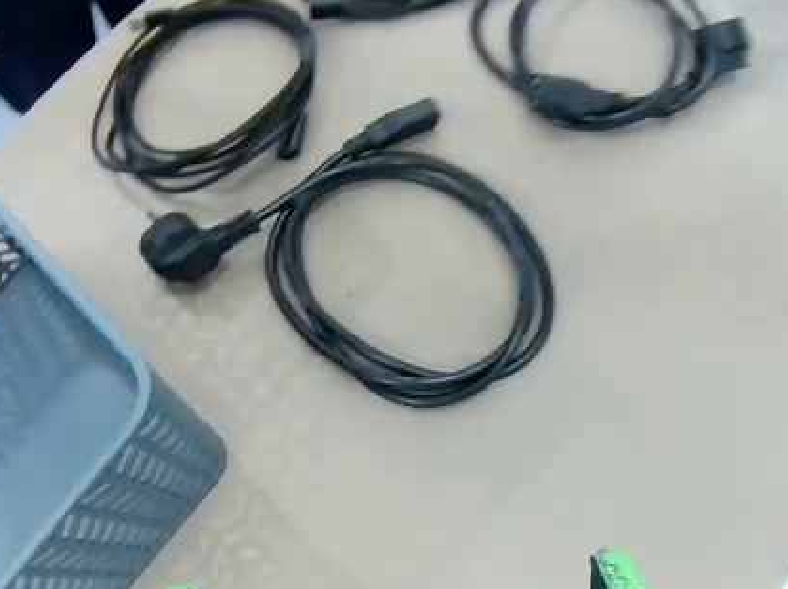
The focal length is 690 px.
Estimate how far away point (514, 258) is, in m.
0.378
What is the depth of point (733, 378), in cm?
35.0
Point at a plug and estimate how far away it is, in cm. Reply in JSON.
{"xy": [182, 252], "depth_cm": 36.4}
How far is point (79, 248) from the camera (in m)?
0.407
